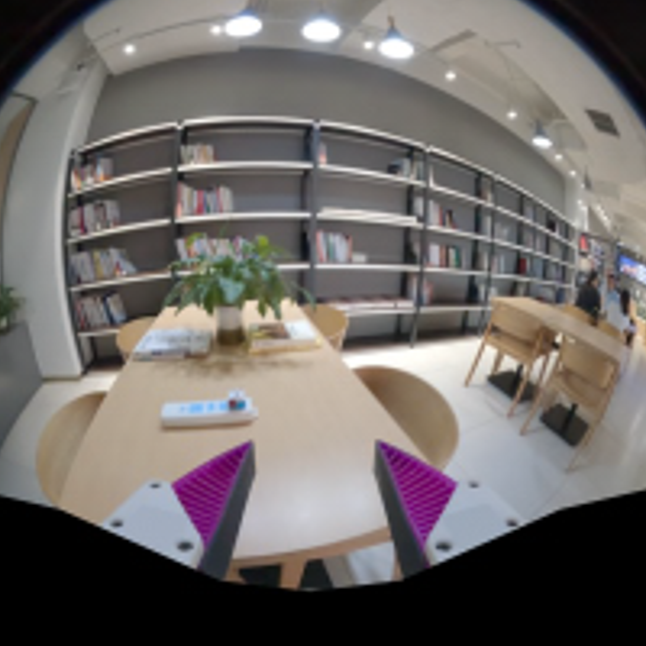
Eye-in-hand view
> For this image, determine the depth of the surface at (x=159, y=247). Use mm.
About 2048 mm.
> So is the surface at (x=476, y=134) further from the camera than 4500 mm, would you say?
No
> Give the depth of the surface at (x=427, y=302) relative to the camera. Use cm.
Maybe 283.3 cm.
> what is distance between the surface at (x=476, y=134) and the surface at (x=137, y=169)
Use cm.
About 370.3 cm.
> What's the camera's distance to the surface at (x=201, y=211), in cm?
Close to 193.6 cm.
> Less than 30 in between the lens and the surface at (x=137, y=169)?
No
